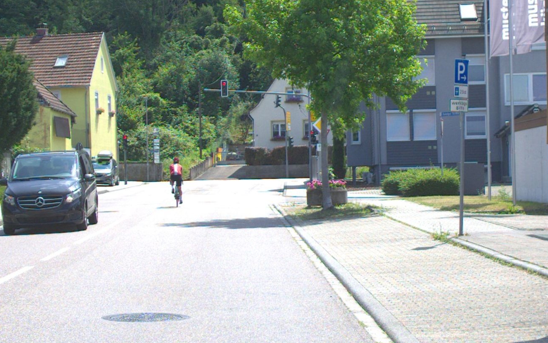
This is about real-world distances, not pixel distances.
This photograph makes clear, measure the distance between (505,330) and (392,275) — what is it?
19.9 ft

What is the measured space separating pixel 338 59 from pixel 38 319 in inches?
921

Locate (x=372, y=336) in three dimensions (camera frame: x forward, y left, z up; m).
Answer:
(12.57, -0.86, -1.43)

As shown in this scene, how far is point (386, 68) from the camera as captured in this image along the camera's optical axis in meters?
36.5

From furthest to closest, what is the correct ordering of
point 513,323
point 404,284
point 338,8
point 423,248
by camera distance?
point 338,8 → point 423,248 → point 404,284 → point 513,323

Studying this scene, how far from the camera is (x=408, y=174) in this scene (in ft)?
194

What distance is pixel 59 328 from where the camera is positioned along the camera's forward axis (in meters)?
13.1

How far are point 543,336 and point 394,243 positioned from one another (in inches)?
501

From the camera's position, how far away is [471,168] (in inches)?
2292

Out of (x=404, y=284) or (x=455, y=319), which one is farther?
(x=404, y=284)

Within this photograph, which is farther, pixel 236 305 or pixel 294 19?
pixel 294 19

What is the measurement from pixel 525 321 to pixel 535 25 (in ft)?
77.4

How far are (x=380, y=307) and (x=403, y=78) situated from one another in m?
24.0

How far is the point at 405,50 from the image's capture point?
36247mm

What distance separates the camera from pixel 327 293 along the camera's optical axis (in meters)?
16.7

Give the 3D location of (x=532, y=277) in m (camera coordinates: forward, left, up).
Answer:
(17.25, -3.07, -1.25)

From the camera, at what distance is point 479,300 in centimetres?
1510

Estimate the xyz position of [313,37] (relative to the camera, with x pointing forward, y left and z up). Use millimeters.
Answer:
(36198, -981, 3336)

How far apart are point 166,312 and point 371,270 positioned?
18.3ft

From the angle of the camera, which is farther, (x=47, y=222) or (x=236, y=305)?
(x=47, y=222)

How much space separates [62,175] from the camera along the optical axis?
3356cm

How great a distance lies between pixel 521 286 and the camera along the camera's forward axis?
1604cm

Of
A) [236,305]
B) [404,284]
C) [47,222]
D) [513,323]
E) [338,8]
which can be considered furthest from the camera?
[338,8]
